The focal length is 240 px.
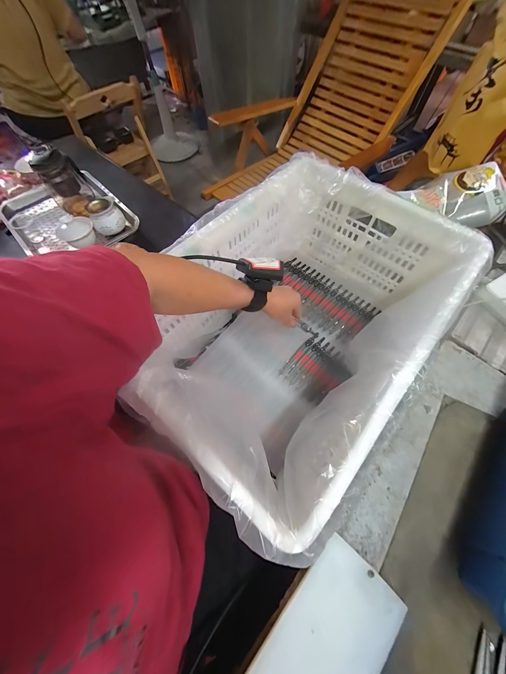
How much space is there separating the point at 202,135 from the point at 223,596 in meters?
2.25

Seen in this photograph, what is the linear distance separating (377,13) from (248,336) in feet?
4.51

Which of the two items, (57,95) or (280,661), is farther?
(57,95)

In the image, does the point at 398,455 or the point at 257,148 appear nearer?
the point at 398,455

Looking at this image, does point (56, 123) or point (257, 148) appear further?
point (56, 123)

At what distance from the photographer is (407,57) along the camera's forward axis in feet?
2.96

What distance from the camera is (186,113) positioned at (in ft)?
6.29

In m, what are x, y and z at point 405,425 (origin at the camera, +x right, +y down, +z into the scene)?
(0.210, 0.122, 0.324)

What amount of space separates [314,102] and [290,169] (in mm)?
1021

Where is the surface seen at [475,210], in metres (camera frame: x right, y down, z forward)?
(0.560, -0.320, 0.594)

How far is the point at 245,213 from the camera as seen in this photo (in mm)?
397

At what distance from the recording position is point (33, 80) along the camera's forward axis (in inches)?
40.88

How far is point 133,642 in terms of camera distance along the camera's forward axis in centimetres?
16.8

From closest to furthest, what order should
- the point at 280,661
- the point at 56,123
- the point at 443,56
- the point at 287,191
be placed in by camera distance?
1. the point at 280,661
2. the point at 287,191
3. the point at 443,56
4. the point at 56,123

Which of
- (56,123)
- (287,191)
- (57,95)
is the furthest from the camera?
(56,123)

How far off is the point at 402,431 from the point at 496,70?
0.85m

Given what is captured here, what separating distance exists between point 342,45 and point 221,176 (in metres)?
0.70

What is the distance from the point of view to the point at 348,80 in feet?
3.29

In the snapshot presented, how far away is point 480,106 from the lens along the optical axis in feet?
1.92

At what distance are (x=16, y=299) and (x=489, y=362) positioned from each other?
1.806 ft

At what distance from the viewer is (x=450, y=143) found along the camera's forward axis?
663 millimetres

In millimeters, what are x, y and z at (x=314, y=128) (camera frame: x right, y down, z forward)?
(284, -961, 1084)

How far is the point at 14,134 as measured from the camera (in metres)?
1.26
